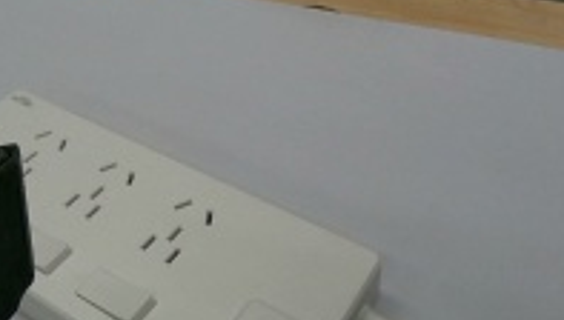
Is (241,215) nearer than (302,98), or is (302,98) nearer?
(241,215)

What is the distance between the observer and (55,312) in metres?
0.231

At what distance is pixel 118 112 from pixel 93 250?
0.390 feet

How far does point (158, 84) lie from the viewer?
14.38 inches

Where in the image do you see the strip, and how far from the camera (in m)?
[141,227], 0.256 m

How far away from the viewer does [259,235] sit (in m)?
0.253

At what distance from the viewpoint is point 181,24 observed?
413 mm

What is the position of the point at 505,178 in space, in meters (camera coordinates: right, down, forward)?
(0.108, 0.009, 0.305)

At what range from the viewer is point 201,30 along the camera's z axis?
406 mm

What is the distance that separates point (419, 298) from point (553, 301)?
5.3cm

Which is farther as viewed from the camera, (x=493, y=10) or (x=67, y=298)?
(x=493, y=10)

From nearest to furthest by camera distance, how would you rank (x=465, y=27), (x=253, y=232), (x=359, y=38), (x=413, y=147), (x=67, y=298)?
(x=67, y=298) < (x=253, y=232) < (x=413, y=147) < (x=359, y=38) < (x=465, y=27)

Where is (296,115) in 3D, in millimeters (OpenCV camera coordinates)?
(8, -25, 343)

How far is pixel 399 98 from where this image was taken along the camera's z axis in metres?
0.351

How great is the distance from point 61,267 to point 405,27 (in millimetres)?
264

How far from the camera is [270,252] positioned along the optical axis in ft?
0.808

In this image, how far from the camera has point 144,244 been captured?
250 millimetres

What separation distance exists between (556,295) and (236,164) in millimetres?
156
